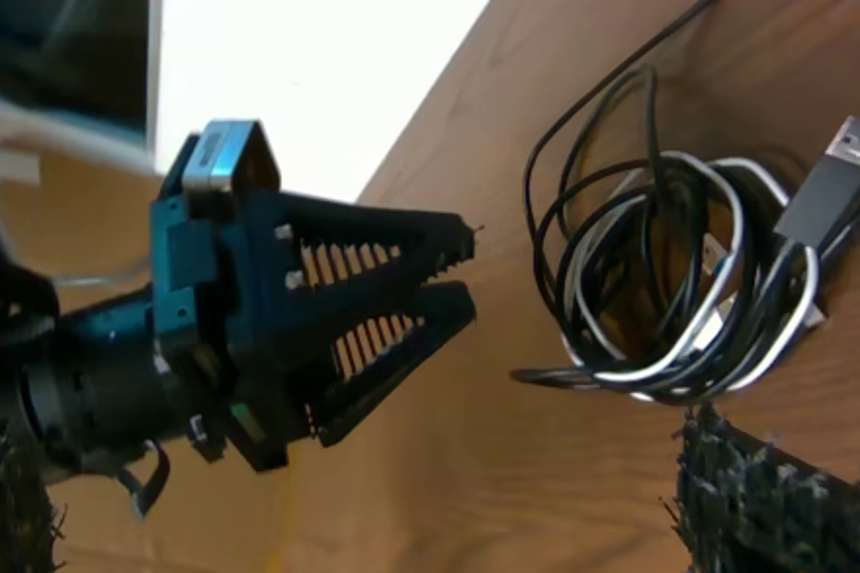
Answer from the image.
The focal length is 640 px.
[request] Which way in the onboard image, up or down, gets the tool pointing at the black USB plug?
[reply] Up
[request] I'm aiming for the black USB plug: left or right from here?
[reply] Right
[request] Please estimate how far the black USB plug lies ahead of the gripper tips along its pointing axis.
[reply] 104 millimetres
